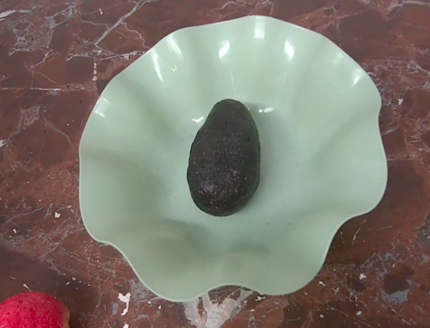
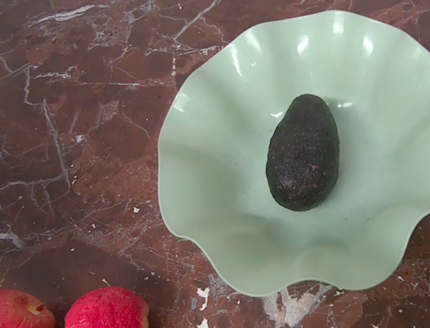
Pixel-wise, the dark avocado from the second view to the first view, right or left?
left
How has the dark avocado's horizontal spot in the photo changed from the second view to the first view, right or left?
left
